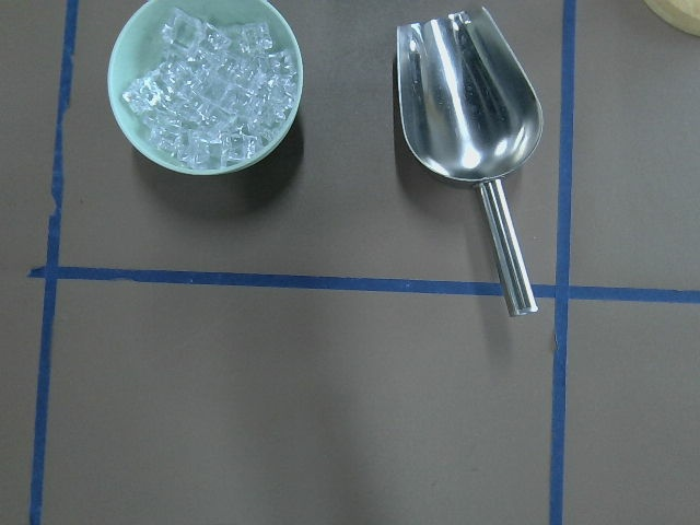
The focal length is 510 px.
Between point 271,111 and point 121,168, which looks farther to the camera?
point 121,168

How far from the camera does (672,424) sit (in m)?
0.383

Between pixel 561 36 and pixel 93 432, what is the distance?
48.1 centimetres

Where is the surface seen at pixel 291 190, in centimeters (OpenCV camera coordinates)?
(-4.7, -5.5, 39.8)

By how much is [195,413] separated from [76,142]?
0.236m

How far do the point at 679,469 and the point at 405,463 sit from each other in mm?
208

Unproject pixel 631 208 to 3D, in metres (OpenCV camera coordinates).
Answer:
(0.216, -0.041, 0.390)

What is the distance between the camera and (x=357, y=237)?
39.5cm

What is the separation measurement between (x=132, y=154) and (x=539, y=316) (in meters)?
0.344

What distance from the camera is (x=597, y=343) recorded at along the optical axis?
15.23 inches

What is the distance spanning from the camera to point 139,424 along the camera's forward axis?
1.292 ft

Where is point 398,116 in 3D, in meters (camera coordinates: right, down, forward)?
(0.037, -0.114, 0.399)

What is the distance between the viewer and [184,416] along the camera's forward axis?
39.3 cm

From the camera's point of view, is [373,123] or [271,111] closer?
[271,111]

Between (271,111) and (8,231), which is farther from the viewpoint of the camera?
(8,231)

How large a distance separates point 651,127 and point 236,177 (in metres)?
0.326

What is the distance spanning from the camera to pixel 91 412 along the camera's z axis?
0.395 metres

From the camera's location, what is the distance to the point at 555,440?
38.5 cm

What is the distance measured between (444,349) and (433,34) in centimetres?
24.2

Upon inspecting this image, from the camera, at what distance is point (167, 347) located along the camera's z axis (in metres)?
0.396

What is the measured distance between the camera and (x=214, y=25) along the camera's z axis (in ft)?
1.220
